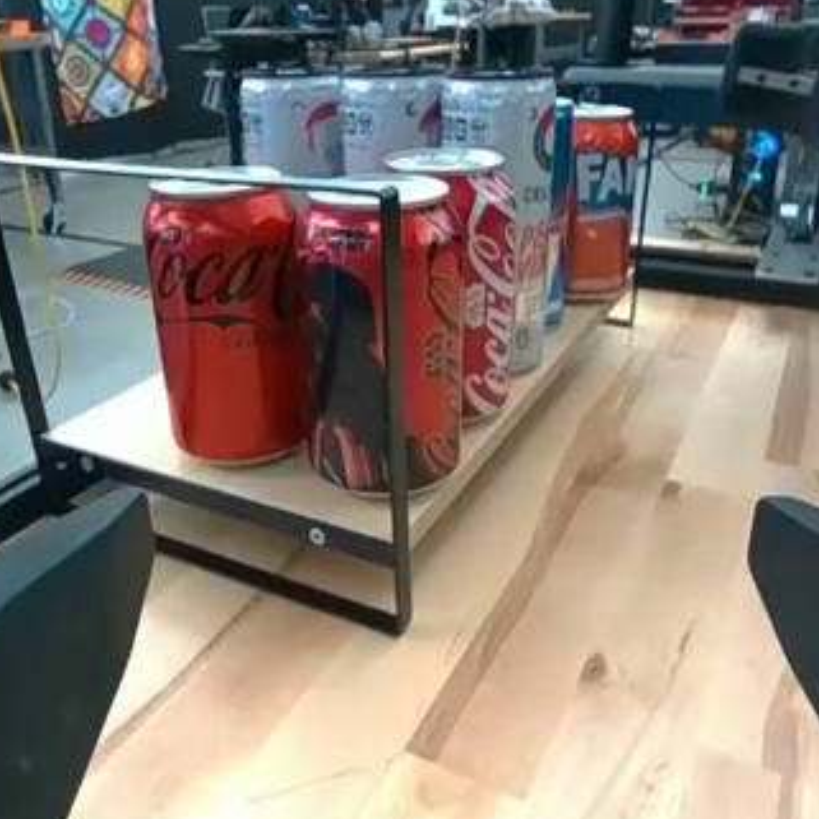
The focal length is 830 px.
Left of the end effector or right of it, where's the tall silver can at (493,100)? right
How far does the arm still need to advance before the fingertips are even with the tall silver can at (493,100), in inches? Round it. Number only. 13
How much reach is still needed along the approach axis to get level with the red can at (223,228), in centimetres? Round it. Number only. 23
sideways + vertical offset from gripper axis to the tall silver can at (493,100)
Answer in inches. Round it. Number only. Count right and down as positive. (2, -2)
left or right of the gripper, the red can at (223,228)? left
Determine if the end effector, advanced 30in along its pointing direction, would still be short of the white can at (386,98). nope
